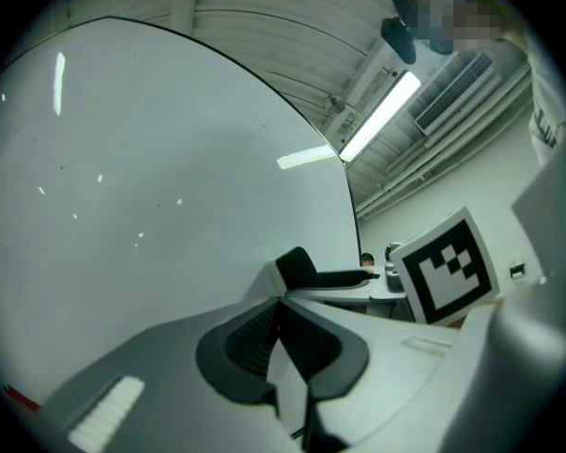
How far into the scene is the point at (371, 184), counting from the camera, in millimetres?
The depth is 2012 mm.
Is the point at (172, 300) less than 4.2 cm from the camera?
No
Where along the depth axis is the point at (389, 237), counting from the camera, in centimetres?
Roughly 190.8 cm from the viewpoint.
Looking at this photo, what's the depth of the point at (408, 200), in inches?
Its depth is about 66.6 in.
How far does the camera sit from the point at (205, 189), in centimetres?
Roughly 14.3 cm.
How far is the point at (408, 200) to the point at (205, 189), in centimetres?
approx 251.1 cm
